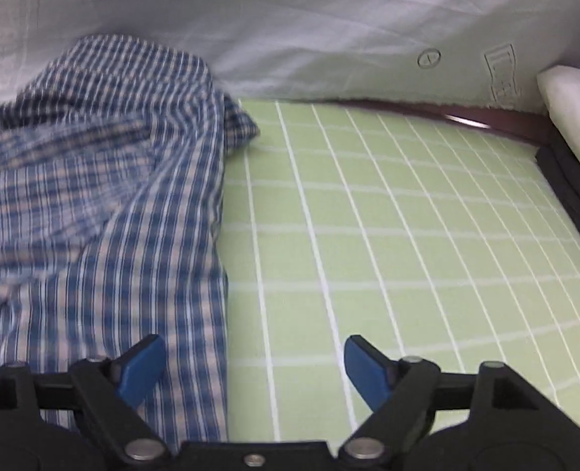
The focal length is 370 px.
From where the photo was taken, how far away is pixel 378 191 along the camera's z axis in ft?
0.991

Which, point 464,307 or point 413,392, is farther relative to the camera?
point 464,307

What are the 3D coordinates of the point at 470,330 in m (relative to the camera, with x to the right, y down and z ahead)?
(0.120, 0.061, 0.223)

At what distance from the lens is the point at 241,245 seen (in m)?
0.240

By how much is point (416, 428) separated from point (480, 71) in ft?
1.423

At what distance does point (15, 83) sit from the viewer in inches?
12.02

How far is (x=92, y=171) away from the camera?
0.234m

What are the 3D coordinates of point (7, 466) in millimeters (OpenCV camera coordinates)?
(-44, 37, 38)

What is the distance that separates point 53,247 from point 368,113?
13.36 inches

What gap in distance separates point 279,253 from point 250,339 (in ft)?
0.211

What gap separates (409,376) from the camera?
0.085 metres

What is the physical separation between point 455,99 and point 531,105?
0.525 feet

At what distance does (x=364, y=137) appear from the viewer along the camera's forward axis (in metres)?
0.360

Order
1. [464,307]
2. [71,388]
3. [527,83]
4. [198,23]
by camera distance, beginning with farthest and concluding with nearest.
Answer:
[527,83]
[198,23]
[464,307]
[71,388]

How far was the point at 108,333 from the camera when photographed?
0.522 ft

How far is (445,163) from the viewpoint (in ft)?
1.170

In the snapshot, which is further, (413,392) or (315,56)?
(315,56)

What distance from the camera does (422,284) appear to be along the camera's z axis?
24.2 cm

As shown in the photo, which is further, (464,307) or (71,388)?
(464,307)

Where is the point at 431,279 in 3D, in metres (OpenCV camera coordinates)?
(0.099, 0.029, 0.248)

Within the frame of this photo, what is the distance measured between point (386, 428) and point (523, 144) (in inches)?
20.71

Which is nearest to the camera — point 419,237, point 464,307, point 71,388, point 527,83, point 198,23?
point 71,388

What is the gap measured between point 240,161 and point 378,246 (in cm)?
12.8
